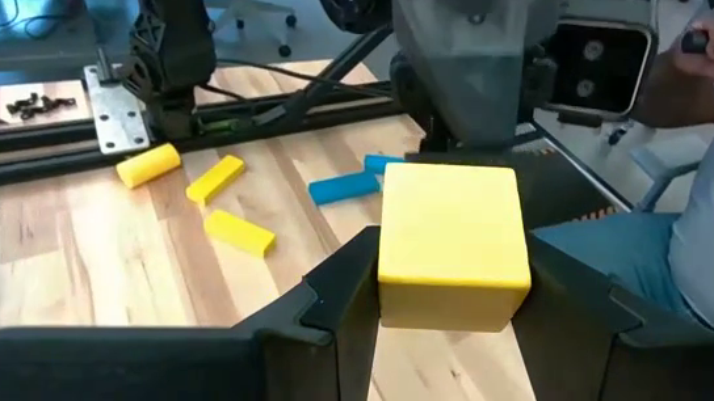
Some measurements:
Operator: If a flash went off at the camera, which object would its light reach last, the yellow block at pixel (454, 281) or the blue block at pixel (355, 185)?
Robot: the blue block
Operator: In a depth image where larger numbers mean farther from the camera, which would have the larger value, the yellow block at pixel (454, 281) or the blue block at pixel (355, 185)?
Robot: the blue block
